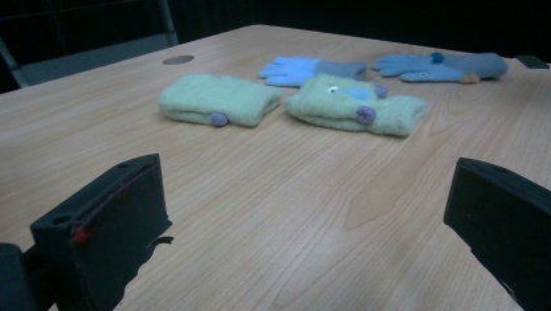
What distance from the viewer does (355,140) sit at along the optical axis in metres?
0.234

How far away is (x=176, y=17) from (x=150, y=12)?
145 millimetres

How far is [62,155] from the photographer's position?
0.807 feet

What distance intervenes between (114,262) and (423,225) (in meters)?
0.154

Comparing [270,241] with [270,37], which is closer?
[270,241]

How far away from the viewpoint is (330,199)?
18.2 centimetres

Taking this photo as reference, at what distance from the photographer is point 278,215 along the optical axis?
0.570 feet

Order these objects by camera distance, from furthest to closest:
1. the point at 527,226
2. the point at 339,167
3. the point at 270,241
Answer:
the point at 339,167, the point at 270,241, the point at 527,226

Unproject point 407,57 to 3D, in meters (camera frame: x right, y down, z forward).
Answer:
(0.167, -0.124, 0.360)

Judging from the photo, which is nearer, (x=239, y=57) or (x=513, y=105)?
(x=513, y=105)

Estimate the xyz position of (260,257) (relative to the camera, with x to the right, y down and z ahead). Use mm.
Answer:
(-8, 53, 150)

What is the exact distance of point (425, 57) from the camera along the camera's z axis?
1.156ft

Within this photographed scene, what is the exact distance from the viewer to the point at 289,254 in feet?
0.492

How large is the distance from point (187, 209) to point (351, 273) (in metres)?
0.105

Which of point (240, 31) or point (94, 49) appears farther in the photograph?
point (94, 49)

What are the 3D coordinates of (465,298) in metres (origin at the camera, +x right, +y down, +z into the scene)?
(0.085, 0.064, 0.126)

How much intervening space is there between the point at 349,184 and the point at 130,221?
0.149 meters

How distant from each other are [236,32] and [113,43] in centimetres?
139.0

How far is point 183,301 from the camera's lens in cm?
13.3

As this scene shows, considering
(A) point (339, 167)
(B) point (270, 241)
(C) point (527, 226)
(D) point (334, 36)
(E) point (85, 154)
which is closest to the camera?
(C) point (527, 226)

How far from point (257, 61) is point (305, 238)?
32.3 cm

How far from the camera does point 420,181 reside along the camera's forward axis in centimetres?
19.0

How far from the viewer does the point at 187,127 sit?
271mm
